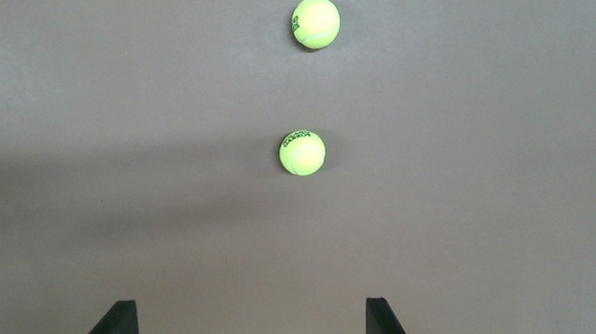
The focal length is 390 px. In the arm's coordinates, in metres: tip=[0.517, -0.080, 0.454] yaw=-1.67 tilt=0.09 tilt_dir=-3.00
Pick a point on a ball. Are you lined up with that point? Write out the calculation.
Ball: at (317, 17)
Spot straight below the gripper: (262, 145)
Error right in the picture: about 0.076 m
Error up in the picture: about 0.181 m
Picture right, in the arm's axes = (cos(yaw), sin(yaw)) = (cos(-1.67), sin(-1.67)) = (-0.099, -0.995)
Picture up, in the arm's axes = (-sin(yaw), cos(yaw)) = (0.995, -0.099)
Move = error right * picture right + error up * picture up = 0.076 * (-0.099, -0.995) + 0.181 * (0.995, -0.099) = (0.173, -0.094) m
New position = tip + move = (0.517, -0.080) + (0.173, -0.094) = (0.690, -0.174) m
Length of the move = sqrt(0.173^2 + (-0.094)^2) = 0.197 m
Lined up (within 0.02 m)? 0.197 >= 0.02, so no
